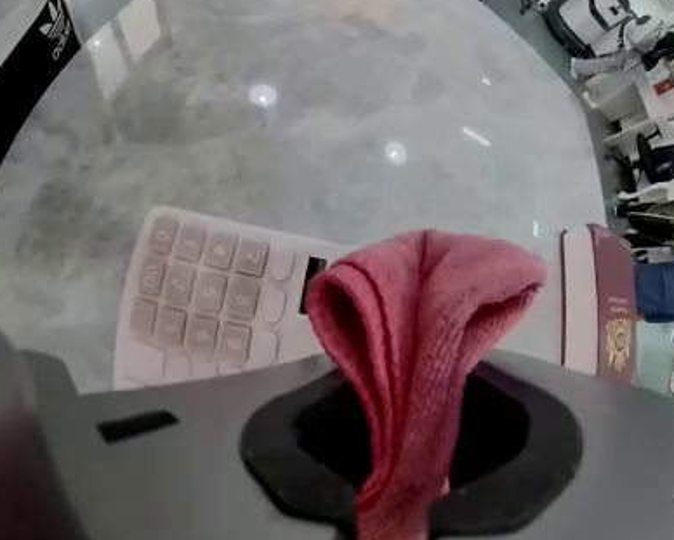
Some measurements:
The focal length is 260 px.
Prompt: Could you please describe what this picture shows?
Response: A gripper's view shows a pinkish-red cloth held over a shiny grey surface, with a pale calculator on the left, a dark red booklet with a gold emblem on the right, and a cluttered room behind.

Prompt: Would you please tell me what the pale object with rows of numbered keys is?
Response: A calculator.

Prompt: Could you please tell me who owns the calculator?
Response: I can't tell who owns the calculator from the photo.

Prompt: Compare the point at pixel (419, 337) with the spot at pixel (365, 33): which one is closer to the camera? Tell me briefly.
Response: The point at pixel (419, 337), I think.

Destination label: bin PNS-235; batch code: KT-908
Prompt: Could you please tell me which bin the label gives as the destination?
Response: Bin PNS-235.

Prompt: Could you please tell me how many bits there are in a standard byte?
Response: Eight bits.

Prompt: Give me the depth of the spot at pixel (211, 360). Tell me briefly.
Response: Depth: 0.14 m.

